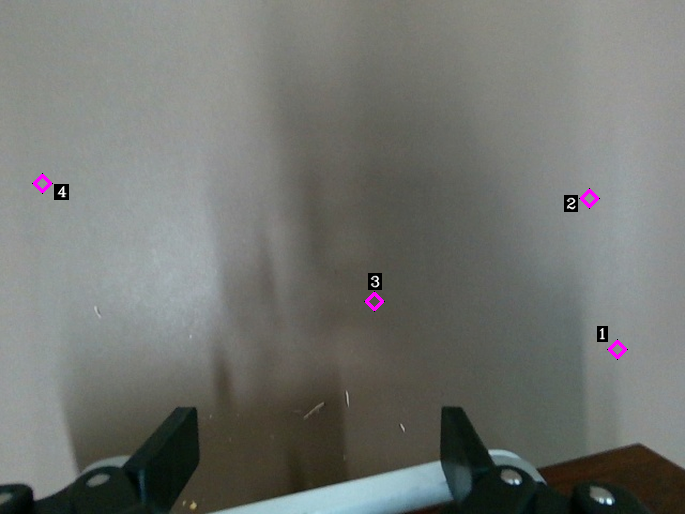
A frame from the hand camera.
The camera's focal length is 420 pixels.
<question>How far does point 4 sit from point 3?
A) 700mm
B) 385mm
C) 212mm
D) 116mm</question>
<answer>C) 212mm</answer>
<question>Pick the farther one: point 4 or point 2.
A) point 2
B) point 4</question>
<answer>A) point 2</answer>
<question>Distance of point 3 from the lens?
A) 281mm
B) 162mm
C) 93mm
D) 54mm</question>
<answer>A) 281mm</answer>
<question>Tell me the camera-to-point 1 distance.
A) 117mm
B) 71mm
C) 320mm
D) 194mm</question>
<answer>C) 320mm</answer>
